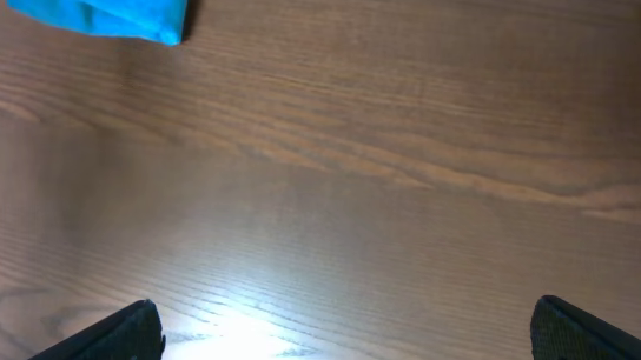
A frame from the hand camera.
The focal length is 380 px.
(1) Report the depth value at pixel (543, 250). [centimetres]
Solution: It's roughly 35.2 cm from the lens.
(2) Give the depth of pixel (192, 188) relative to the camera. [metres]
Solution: It's roughly 0.415 m from the lens.
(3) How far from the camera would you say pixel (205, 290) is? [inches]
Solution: Estimated at 15.7 in.
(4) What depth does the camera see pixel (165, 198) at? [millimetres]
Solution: Looks like 418 mm.
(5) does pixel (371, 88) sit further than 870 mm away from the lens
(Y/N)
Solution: N.
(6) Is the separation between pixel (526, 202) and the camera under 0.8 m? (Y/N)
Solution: Y.
